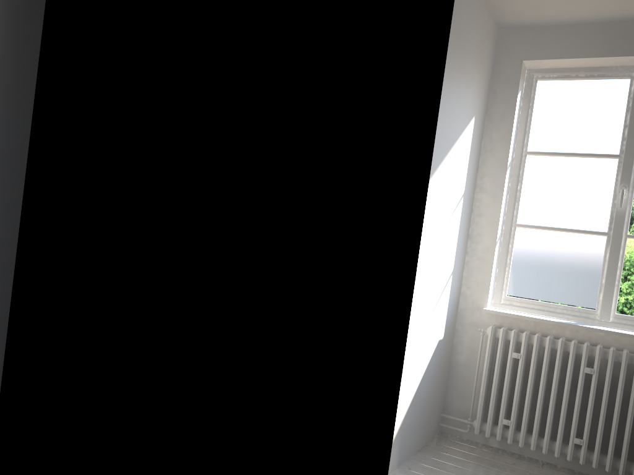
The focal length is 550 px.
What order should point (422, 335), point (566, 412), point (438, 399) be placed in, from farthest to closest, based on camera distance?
point (438, 399), point (566, 412), point (422, 335)

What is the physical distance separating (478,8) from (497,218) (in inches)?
47.8

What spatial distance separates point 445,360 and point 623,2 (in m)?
2.20

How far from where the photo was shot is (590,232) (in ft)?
10.8

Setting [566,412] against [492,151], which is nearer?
[566,412]

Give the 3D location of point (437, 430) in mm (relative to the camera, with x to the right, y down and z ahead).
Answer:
(756, 1080, 3445)

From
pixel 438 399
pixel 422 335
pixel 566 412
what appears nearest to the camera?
pixel 422 335

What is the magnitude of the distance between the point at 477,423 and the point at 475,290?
2.65 feet

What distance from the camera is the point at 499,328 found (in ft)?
11.1

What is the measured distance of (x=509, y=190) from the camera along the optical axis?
3.52m

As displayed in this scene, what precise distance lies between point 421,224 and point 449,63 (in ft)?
3.56

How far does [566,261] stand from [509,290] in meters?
0.38

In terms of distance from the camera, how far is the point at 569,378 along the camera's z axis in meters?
3.04

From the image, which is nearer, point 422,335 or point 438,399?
point 422,335

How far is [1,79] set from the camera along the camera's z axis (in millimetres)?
840

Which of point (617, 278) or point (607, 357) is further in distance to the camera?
point (617, 278)

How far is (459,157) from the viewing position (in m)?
3.07

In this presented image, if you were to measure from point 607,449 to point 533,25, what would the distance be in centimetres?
252

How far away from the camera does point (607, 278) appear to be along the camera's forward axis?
10.6 ft

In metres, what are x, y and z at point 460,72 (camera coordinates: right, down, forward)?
(0.76, -0.98, 2.88)

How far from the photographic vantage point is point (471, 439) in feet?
11.2

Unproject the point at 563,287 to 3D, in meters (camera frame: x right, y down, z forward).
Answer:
(1.52, 0.18, 3.38)

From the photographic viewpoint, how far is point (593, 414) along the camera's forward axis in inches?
122
